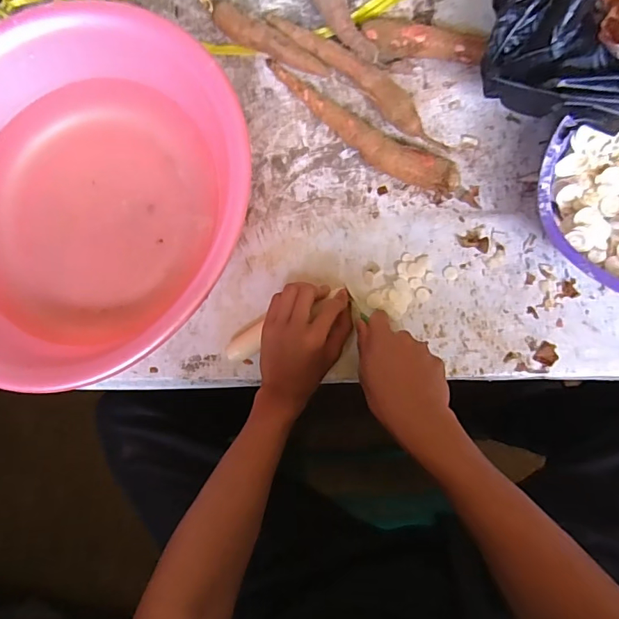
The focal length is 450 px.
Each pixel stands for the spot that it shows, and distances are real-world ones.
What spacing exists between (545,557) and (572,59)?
47.3 cm

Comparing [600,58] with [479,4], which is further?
[479,4]

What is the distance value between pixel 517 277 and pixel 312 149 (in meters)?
0.280

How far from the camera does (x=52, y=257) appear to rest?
0.549 m

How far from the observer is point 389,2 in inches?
23.48

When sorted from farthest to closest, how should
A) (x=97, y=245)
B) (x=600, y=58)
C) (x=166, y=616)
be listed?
1. (x=97, y=245)
2. (x=600, y=58)
3. (x=166, y=616)

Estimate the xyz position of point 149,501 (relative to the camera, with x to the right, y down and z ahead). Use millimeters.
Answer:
(-218, 262, 579)

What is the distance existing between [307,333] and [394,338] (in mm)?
87

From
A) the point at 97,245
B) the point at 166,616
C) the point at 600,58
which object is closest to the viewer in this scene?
the point at 166,616

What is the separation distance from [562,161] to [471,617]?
0.454 m

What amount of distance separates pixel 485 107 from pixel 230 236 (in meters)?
0.342

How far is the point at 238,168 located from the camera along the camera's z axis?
45.6 cm

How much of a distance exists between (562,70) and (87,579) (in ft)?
4.343

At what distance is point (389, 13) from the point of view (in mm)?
595

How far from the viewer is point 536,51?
46.7cm

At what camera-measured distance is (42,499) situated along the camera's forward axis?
109.6 cm

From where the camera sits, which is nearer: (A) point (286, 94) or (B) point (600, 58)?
(B) point (600, 58)

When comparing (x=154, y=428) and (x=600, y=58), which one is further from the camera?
(x=154, y=428)

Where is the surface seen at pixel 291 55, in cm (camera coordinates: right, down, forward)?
(-2.6, -31.0, 57.4)

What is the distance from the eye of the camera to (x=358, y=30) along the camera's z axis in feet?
1.845

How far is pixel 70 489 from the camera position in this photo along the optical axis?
1135mm

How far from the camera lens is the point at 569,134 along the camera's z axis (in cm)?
47.5

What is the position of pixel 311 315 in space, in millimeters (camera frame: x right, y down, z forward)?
(0, 8, 477)
